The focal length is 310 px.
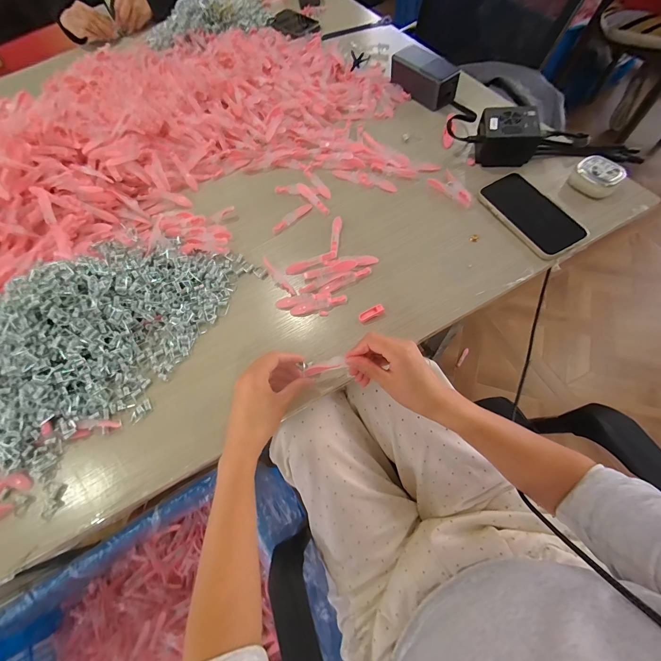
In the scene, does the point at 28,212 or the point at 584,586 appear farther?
the point at 28,212

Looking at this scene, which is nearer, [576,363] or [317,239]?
[317,239]

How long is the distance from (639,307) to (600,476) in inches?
47.02

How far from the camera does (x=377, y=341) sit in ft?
1.064

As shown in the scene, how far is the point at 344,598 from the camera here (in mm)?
434

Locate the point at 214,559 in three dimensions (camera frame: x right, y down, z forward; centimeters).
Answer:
(-10.9, 21.5, 28.8)

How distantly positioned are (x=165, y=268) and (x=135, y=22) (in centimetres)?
84.2

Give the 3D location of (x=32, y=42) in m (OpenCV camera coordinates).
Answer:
(-1.194, -1.155, 1.227)

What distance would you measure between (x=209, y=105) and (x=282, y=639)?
847mm

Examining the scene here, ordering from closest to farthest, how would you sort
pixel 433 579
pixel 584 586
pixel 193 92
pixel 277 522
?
pixel 584 586 → pixel 433 579 → pixel 193 92 → pixel 277 522

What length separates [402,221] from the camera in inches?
18.63

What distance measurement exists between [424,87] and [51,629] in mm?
1552

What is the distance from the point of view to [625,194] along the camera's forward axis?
416 mm

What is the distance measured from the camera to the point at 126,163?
53.3 centimetres

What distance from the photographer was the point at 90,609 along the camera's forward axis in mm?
738

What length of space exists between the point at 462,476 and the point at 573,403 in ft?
2.902

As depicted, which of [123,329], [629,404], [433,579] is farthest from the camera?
[629,404]

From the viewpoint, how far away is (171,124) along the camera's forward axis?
55.3cm

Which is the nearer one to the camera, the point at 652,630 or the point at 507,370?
the point at 652,630

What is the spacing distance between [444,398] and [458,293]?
0.517 ft

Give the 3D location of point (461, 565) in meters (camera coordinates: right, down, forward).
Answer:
(0.155, 0.278, 0.362)

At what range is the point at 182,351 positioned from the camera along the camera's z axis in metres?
0.421

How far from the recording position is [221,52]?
64.3 centimetres
